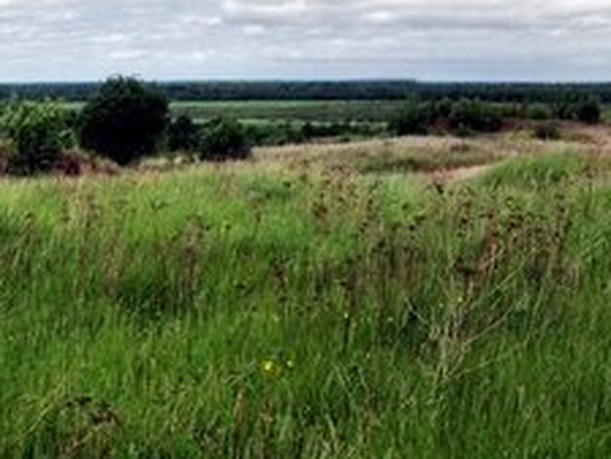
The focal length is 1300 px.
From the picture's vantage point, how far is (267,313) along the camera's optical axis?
16.9 ft

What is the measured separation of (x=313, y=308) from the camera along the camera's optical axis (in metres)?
5.27

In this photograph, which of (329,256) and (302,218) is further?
(302,218)

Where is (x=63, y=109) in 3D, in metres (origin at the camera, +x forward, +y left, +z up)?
(72.13, 12.93, 6.52)

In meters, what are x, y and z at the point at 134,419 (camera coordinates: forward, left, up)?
(3.66, 0.46, -0.53)

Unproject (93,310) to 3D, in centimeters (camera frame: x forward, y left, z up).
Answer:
(550, 86, -34)

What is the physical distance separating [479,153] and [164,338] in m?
47.3

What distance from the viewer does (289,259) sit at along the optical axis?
7.25m

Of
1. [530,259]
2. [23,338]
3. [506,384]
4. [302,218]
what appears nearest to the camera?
[506,384]

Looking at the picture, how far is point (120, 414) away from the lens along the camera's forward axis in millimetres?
3733

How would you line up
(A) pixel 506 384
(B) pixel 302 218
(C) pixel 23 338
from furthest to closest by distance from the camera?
(B) pixel 302 218, (C) pixel 23 338, (A) pixel 506 384

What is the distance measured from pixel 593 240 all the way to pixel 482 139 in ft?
187

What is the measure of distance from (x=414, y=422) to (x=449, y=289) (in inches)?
72.8

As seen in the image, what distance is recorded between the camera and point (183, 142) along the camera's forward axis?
75.6 metres

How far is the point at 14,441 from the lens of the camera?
139 inches

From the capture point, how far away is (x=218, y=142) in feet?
219

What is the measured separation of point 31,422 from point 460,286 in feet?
8.09

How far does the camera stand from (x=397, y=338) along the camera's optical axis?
482cm

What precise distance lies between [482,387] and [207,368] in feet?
3.00

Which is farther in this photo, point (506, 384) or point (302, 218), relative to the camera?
point (302, 218)

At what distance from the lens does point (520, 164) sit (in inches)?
861

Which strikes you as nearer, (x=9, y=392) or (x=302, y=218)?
(x=9, y=392)

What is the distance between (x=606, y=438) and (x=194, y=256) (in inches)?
127
